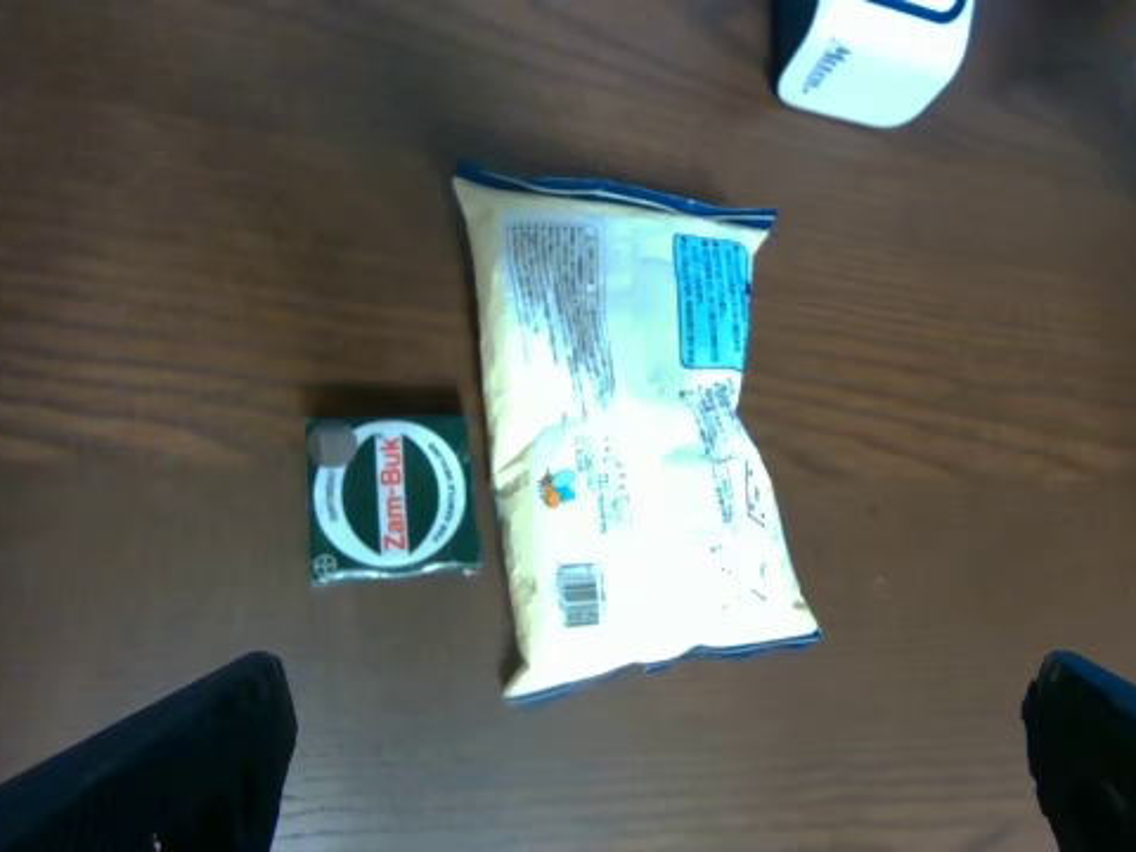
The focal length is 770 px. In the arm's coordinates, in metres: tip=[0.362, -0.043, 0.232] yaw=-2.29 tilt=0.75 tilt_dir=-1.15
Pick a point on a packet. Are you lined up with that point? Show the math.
Packet: at (649, 564)
Going straight down, the gripper lands at: (437, 621)
Error right in the image ≈ 0.075 m
Error up in the image ≈ 0.023 m
Image right, in the arm's axes = (cos(yaw), sin(yaw)) = (cos(-2.29), sin(-2.29)) = (-0.659, -0.752)
Image up, in the arm's axes = (-sin(yaw), cos(yaw)) = (0.752, -0.659)
Move = error right * image right + error up * image up = 0.075 * (-0.659, -0.752) + 0.023 * (0.752, -0.659) = (-0.032, -0.072) m
Goal = tip + move = (0.362, -0.043) + (-0.032, -0.072) = (0.330, -0.115) m
Distance to move = sqrt((-0.032)^2 + (-0.072)^2) = 0.079 m
Lined up (within 0.02 m)? 0.079 >= 0.02, so no
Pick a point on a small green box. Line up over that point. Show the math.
Small green box: at (391, 462)
Going straight down, the gripper lands at: (437, 621)
Error right in the image ≈ -0.024 m
Error up in the image ≈ 0.060 m
Image right, in the arm's axes = (cos(yaw), sin(yaw)) = (cos(-2.29), sin(-2.29)) = (-0.659, -0.752)
Image up, in the arm's axes = (-sin(yaw), cos(yaw)) = (0.752, -0.659)
Move = error right * image right + error up * image up = -0.024 * (-0.659, -0.752) + 0.060 * (0.752, -0.659) = (0.061, -0.021) m
Goal = tip + move = (0.362, -0.043) + (0.061, -0.021) = (0.423, -0.064) m
Distance to move = sqrt(0.061^2 + (-0.021)^2) = 0.065 m
Lined up to begin with (within 0.02 m)? 0.065 >= 0.02, so no
